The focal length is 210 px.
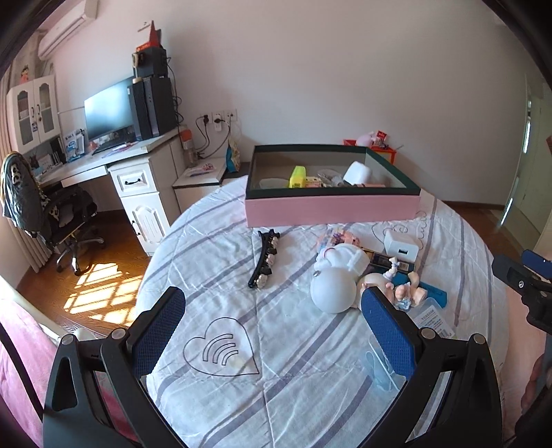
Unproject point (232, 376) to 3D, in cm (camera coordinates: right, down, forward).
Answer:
(-3.2, 12.2, 14.0)

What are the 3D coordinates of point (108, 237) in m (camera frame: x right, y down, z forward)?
(-1.441, 0.090, 1.468)

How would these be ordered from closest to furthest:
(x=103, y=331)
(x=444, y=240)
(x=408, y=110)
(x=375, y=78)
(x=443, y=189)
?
(x=444, y=240), (x=103, y=331), (x=375, y=78), (x=408, y=110), (x=443, y=189)

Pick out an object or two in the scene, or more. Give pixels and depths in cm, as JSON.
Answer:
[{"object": "pink box", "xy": [331, 207], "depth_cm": 29.4}, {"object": "hair clip", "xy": [264, 258], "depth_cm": 24.3}, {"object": "round striped desk", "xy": [214, 262], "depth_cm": 25.1}]

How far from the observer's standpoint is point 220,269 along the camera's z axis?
9.51 inches

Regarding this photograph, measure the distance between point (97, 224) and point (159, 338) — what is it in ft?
7.689

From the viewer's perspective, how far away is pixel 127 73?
0.983 meters

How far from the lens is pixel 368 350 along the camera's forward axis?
15.1 cm

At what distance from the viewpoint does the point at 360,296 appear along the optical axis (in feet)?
0.584

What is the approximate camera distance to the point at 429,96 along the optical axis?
1078 millimetres

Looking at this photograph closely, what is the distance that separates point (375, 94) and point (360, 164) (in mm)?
1269

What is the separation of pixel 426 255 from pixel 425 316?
0.441ft

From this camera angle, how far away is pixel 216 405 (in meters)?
0.119

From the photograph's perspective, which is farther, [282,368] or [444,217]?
[444,217]

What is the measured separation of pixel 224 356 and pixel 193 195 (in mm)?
1145

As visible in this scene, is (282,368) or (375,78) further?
(375,78)

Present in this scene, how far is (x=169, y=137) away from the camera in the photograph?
1075mm

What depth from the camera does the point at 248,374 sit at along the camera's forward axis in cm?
14.2
